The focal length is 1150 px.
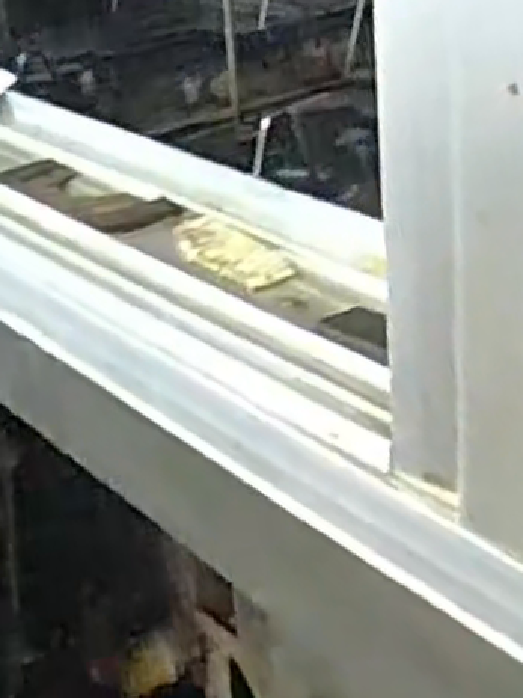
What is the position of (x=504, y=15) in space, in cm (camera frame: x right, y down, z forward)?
(5.1, -7.0, 23.9)

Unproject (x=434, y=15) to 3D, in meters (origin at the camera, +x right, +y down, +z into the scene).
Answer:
(0.039, -0.075, 0.255)

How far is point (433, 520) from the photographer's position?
320 millimetres

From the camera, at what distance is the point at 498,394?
11.17 inches

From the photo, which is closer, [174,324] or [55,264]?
[174,324]

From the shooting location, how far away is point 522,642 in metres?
0.309

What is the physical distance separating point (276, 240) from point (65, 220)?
0.097m

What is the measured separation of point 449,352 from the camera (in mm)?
294

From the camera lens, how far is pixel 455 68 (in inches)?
10.05

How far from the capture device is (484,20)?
0.243 meters

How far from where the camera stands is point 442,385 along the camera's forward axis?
301mm

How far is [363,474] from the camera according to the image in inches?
13.42

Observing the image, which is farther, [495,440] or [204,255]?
[204,255]

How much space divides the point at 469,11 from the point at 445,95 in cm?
2.2

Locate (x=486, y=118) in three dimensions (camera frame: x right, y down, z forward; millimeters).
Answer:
(50, -51, 253)

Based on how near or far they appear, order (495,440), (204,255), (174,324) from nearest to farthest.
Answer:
(495,440) < (174,324) < (204,255)

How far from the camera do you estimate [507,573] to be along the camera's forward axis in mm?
304

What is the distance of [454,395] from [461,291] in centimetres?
3.1

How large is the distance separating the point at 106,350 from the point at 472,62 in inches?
8.89

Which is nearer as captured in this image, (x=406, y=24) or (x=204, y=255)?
(x=406, y=24)

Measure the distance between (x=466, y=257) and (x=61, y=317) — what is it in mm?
232

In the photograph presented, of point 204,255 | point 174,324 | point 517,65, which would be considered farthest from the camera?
point 204,255

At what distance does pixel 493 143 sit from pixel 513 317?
42 mm
